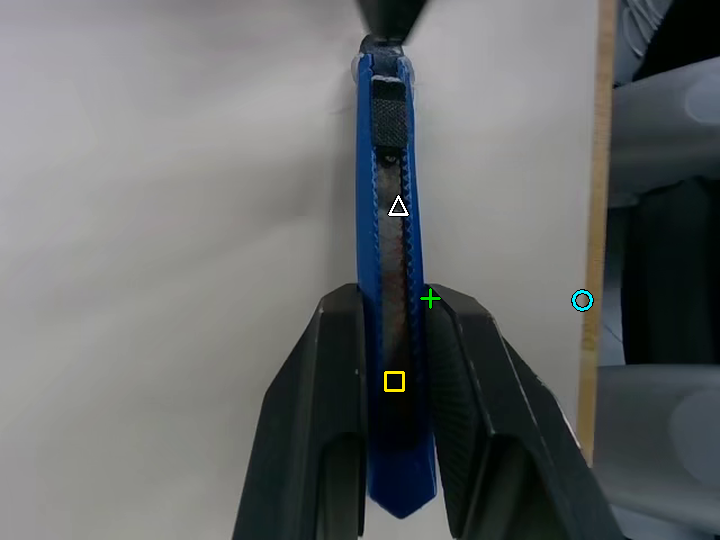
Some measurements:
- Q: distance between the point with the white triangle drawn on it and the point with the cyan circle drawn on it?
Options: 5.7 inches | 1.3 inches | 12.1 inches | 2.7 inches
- 2.7 inches
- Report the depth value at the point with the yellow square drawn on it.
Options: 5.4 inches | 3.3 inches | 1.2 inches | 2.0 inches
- 3.3 inches
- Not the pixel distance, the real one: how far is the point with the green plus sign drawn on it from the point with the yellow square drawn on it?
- 0.7 inches
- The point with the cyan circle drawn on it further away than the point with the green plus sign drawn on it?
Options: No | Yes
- Yes
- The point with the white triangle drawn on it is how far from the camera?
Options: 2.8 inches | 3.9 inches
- 3.9 inches
